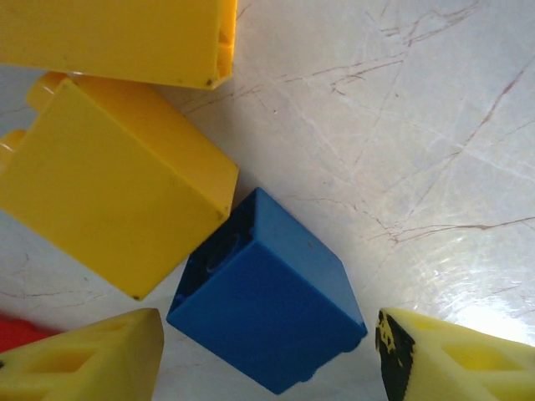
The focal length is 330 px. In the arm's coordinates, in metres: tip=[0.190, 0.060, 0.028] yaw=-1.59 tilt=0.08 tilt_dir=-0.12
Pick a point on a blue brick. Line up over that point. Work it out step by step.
Blue brick: at (267, 322)
Going straight down, the gripper lands at: (268, 325)
Offset right in the picture ≈ 0.000 m
Offset up in the picture ≈ 0.011 m
Picture right, in the arm's axes = (cos(yaw), sin(yaw)) = (cos(-1.59), sin(-1.59)) = (-0.019, -1.000)
Picture up, in the arm's axes = (-sin(yaw), cos(yaw)) = (1.000, -0.019)
Move = offset right × picture right + offset up × picture up = 0.000 × (-0.019, -1.000) + 0.011 × (1.000, -0.019) = (0.011, 0.000) m
New position = tip + move = (0.190, 0.060) + (0.011, 0.000) = (0.201, 0.060) m
Length of the move = √(0.011² + 0.000²) = 0.011 m
Lined up before moving (within 0.02 m)? 0.011 < 0.02, so yes
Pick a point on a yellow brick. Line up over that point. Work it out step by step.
Yellow brick: at (117, 184)
Going straight down, the gripper lands at: (268, 325)
Offset right in the picture ≈ -0.029 m
Offset up in the picture ≈ 0.047 m
Picture right, in the arm's axes = (cos(yaw), sin(yaw)) = (cos(-1.59), sin(-1.59)) = (-0.019, -1.000)
Picture up, in the arm's axes = (-sin(yaw), cos(yaw)) = (1.000, -0.019)
Move = offset right × picture right + offset up × picture up = -0.029 × (-0.019, -1.000) + 0.047 × (1.000, -0.019) = (0.048, 0.028) m
New position = tip + move = (0.190, 0.060) + (0.048, 0.028) = (0.238, 0.088) m
Length of the move = √(0.048² + 0.028²) = 0.056 m
Lined up before moving (within 0.02 m)? 0.056 ≥ 0.02, so no
